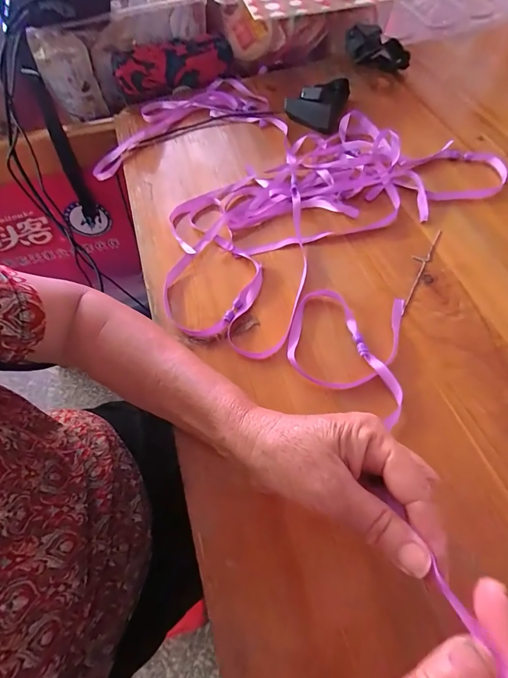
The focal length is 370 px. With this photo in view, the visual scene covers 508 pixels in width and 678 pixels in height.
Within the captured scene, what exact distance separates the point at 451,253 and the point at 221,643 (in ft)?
1.292

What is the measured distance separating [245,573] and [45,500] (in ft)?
0.586

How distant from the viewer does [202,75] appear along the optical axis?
586 mm

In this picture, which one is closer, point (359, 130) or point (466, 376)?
point (466, 376)

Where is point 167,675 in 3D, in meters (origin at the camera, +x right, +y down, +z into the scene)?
(-0.189, 0.735, 0.808)

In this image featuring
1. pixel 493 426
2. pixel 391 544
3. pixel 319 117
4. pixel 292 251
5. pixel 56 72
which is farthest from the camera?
pixel 56 72

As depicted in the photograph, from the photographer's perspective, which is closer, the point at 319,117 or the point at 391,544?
the point at 391,544

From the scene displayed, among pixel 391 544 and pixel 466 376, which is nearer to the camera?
pixel 391 544

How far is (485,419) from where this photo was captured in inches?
11.78

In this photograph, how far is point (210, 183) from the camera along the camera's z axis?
474 mm

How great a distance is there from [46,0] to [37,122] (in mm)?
158

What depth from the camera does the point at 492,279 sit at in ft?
1.204

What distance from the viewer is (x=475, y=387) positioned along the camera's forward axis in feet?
1.025

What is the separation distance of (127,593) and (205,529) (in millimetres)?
163

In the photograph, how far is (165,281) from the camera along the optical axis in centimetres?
39.8

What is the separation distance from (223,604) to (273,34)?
76.4 cm

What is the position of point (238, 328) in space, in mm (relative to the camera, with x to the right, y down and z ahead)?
(-15, -10, 359)

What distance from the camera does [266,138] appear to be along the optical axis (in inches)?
21.42

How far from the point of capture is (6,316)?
26.1 centimetres

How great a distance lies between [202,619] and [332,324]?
0.834 metres

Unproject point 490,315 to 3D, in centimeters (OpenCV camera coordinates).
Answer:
(22.3, -2.2, 35.0)

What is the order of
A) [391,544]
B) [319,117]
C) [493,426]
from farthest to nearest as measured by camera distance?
[319,117]
[493,426]
[391,544]

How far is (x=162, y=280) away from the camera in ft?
1.313
